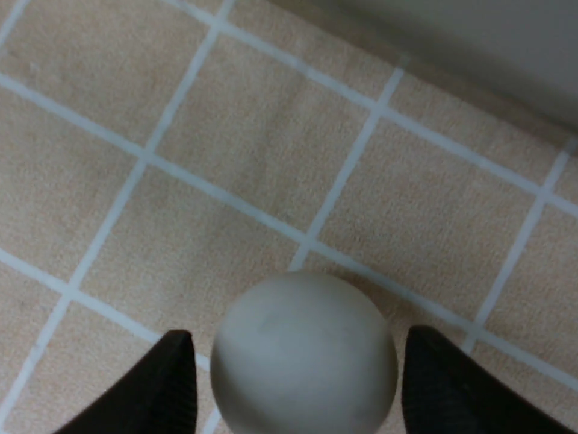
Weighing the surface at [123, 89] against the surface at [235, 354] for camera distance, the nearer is the surface at [235, 354].
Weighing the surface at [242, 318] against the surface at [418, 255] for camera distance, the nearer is the surface at [242, 318].
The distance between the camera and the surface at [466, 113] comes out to 14.4 cm.
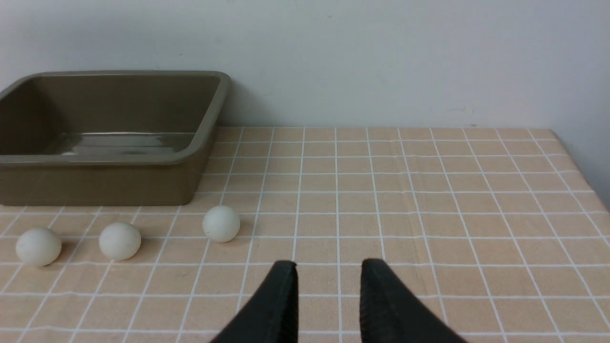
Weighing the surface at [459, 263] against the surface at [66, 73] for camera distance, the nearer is the surface at [459, 263].
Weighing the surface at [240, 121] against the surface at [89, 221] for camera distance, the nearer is the surface at [89, 221].
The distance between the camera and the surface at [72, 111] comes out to 65.2 cm.
